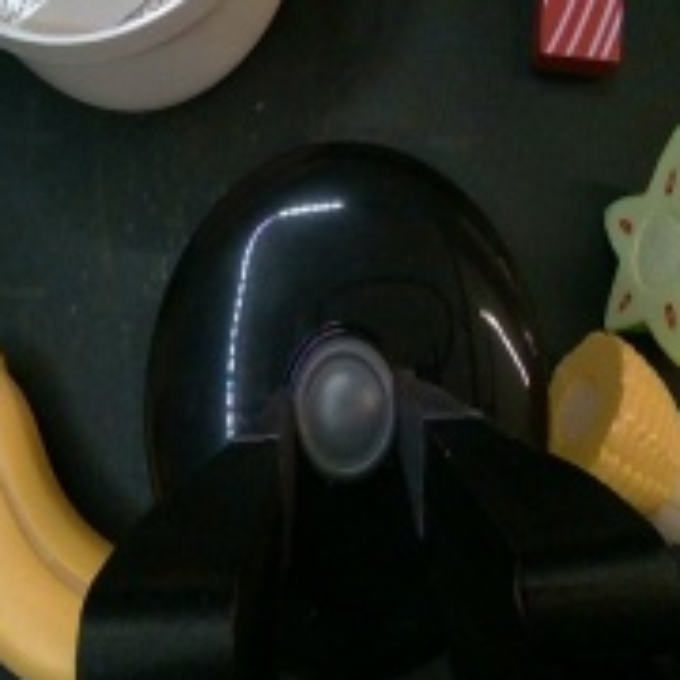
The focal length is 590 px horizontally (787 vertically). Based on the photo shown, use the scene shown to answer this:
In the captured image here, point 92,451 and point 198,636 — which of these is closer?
point 198,636

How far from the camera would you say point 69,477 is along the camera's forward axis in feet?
0.608

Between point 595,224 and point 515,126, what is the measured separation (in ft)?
0.114

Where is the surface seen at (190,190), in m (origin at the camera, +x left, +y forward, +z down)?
(0.048, 0.190, -0.036)

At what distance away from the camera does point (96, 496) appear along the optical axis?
0.607 feet

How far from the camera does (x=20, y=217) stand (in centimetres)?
19.0

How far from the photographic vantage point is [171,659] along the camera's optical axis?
7.0 cm

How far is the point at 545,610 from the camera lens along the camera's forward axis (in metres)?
0.072

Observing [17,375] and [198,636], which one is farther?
[17,375]

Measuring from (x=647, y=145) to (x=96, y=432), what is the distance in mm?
190

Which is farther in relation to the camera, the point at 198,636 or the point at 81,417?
the point at 81,417

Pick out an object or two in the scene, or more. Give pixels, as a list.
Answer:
- lid (341, 323)

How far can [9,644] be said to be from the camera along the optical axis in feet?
0.516

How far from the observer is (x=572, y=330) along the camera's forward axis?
7.41 inches

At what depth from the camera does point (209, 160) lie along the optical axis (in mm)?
191

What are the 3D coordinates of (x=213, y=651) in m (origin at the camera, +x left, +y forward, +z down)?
(0.015, 0.070, 0.028)

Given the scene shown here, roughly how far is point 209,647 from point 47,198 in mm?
157

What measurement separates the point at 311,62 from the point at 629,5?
0.347 ft
